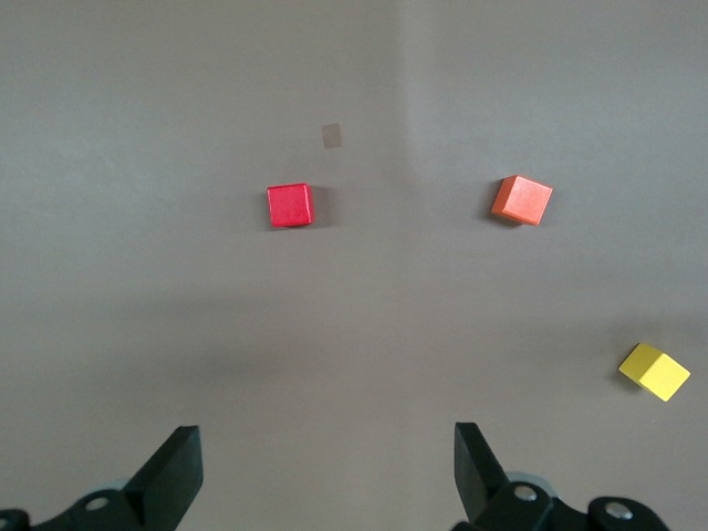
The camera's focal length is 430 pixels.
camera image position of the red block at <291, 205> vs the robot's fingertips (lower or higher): higher
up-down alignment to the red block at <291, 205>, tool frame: up 11.0 cm
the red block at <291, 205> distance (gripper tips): 39.5 cm
